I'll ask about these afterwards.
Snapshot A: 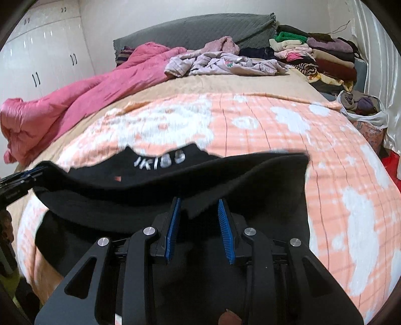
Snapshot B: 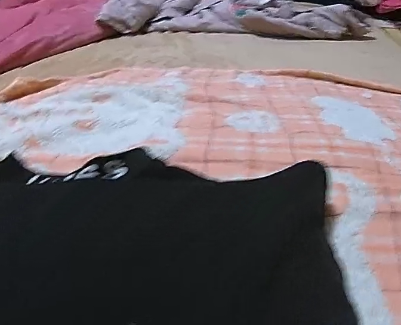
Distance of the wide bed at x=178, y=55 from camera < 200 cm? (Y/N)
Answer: Y
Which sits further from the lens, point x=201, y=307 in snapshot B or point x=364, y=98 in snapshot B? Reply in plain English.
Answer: Measured from the camera, the farther of point x=364, y=98 in snapshot B and point x=201, y=307 in snapshot B is point x=364, y=98 in snapshot B.
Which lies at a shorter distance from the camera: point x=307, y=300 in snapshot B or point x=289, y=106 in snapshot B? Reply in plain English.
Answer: Of point x=307, y=300 in snapshot B and point x=289, y=106 in snapshot B, the lower depth value goes to point x=307, y=300 in snapshot B.
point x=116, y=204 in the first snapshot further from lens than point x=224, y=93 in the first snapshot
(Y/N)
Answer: N
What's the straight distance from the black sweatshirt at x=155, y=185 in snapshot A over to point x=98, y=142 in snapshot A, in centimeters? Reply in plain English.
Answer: The actual distance between the black sweatshirt at x=155, y=185 in snapshot A and point x=98, y=142 in snapshot A is close to 32.9 cm.
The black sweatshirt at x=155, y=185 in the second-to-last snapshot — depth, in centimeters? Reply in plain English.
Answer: Relative to the camera, the black sweatshirt at x=155, y=185 in the second-to-last snapshot sits at a depth of 16.6 cm.
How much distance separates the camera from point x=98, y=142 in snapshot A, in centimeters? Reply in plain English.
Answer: Relative to the camera, point x=98, y=142 in snapshot A sits at a depth of 37.1 cm.
